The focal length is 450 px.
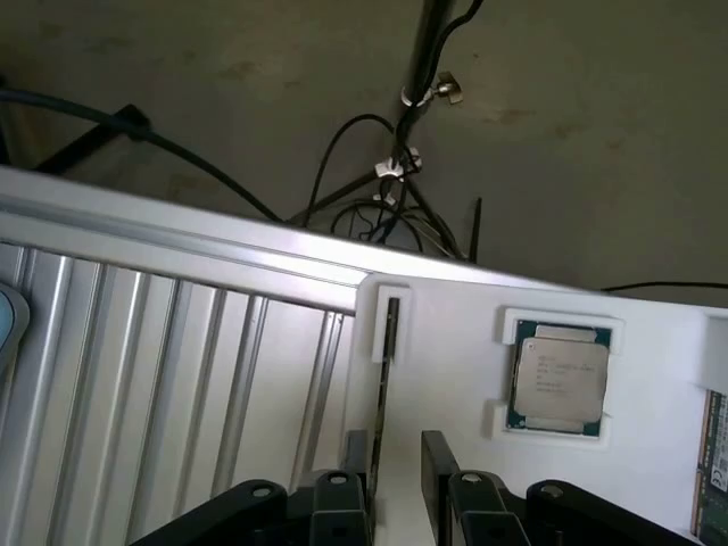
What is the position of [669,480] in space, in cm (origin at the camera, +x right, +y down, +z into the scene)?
(15.5, 10.2, 22.4)

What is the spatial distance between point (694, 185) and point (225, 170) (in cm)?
113.9

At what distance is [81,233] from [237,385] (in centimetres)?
11.2

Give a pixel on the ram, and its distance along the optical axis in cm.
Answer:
(386, 377), 20.0 cm

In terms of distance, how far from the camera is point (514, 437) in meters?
0.217

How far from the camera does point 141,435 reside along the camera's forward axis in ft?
0.758

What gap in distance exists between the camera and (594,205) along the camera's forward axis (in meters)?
1.074

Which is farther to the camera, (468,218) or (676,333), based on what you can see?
(468,218)

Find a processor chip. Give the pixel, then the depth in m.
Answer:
[559, 379], 0.210 m

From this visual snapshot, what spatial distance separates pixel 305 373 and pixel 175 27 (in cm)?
115.3

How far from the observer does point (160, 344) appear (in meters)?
0.231

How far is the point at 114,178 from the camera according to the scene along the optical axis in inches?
41.86

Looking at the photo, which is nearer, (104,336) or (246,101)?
(104,336)

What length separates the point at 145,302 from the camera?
23.0cm

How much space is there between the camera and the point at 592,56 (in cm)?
108.8

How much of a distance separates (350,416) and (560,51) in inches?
46.14

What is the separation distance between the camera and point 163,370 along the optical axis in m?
0.231

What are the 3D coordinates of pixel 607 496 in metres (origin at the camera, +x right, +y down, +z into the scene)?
(0.123, 0.110, 0.223)

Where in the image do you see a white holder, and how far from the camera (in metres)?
(455, 377), 0.223 metres
